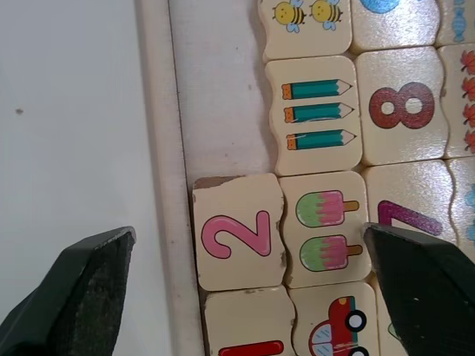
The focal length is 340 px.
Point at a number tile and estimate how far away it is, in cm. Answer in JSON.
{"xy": [404, 123], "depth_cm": 10.4}
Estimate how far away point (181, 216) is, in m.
0.106
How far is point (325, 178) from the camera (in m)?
0.104
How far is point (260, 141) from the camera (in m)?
0.106
